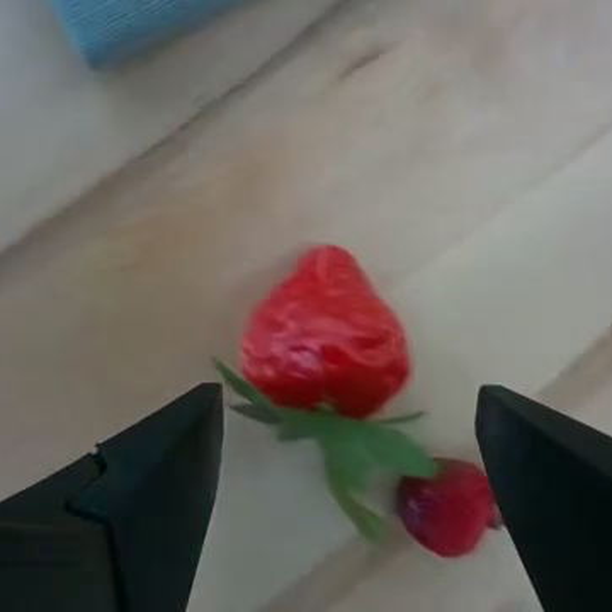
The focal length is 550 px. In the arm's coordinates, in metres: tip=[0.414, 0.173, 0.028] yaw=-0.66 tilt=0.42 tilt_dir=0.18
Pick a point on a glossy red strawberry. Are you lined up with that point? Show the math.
Glossy red strawberry: pixel (325, 334)
Spot straight below the gripper: (353, 407)
Gap right in the image ≈ -0.009 m
Gap up in the image ≈ 0.015 m
Image right, in the arm's axes = (cos(yaw), sin(yaw)) = (cos(-0.66), sin(-0.66)) = (0.790, -0.613)
Image up, in the arm's axes = (-sin(yaw), cos(yaw)) = (0.613, 0.790)
Move = gap right × image right + gap up × image up = -0.009 × (0.790, -0.613) + 0.015 × (0.613, 0.790) = (0.002, 0.017) m
Target = tip + move = (0.414, 0.173) + (0.002, 0.017) = (0.416, 0.190) m
Distance to move = √(0.002² + 0.017²) = 0.017 m
Lined up (within 0.02 m)? 0.017 < 0.02, so yes
